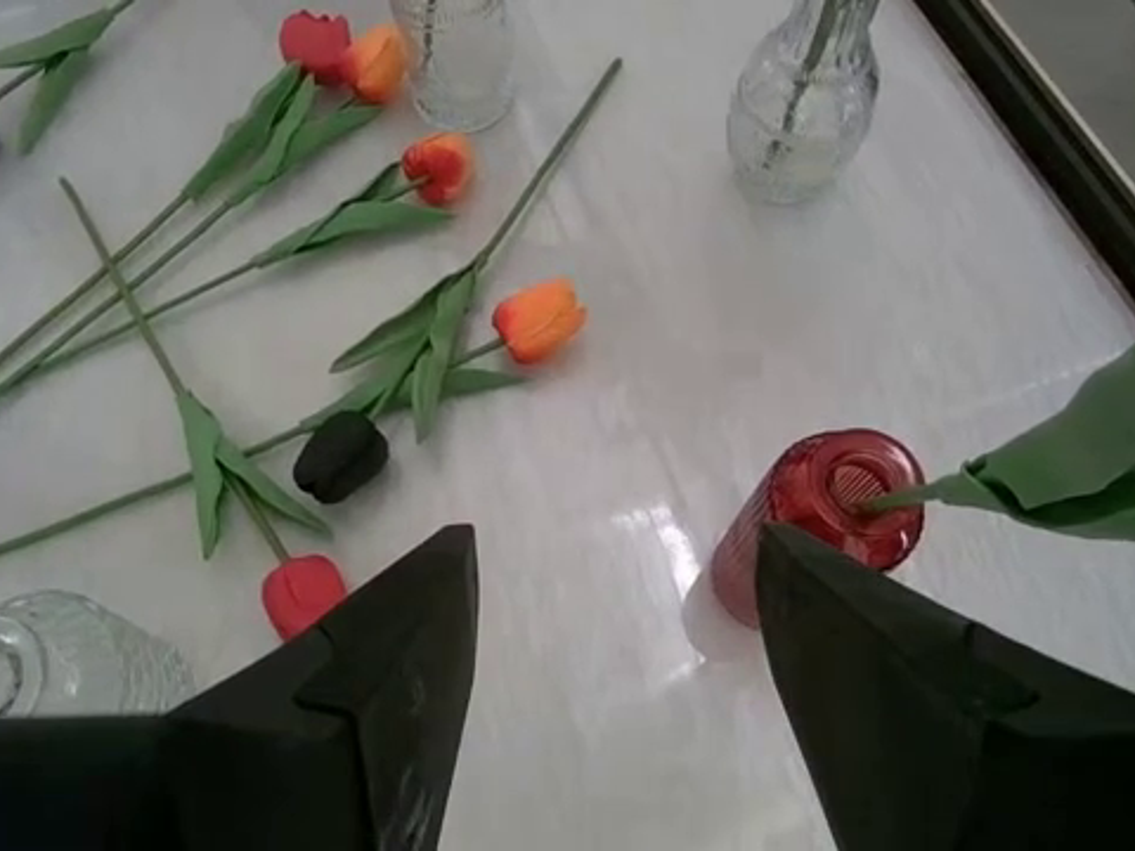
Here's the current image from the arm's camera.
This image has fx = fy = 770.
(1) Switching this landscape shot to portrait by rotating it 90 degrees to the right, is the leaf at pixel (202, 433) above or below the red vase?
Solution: Above.
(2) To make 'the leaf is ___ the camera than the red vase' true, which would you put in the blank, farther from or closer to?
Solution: Farther from.
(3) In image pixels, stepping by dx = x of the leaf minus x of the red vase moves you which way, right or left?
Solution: Left.
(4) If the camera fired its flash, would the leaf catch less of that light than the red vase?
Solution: Yes.
